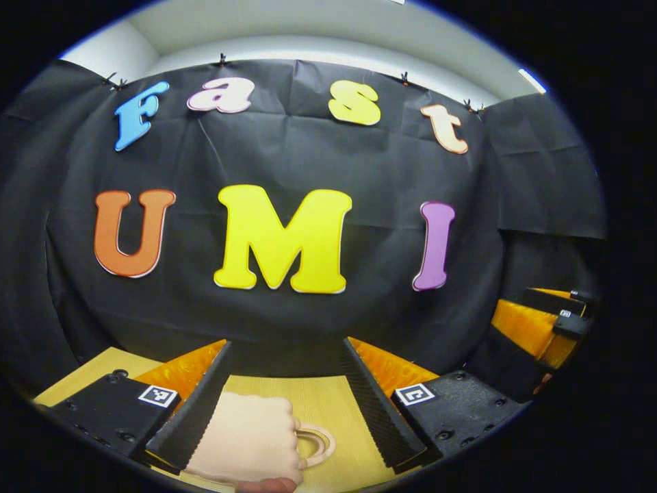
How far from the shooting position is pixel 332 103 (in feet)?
1.868

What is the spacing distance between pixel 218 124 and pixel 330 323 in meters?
0.710

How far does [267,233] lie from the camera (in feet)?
1.696

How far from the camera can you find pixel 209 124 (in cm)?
47.3

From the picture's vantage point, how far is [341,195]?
1.853ft

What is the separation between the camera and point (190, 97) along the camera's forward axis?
446mm

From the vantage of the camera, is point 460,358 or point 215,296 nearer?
point 215,296

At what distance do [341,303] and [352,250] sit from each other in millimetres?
160

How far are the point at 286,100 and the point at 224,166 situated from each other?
1.038 feet

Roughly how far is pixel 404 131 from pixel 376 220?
0.396 m

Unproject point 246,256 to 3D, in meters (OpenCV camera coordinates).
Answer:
(-0.198, 0.027, 0.504)

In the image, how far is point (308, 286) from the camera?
54.1 cm

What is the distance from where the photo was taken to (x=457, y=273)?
67.5 centimetres

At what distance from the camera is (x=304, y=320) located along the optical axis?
1.762 feet

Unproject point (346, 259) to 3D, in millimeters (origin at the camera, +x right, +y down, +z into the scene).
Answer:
(48, 37, 569)

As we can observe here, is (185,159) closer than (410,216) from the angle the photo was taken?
Yes
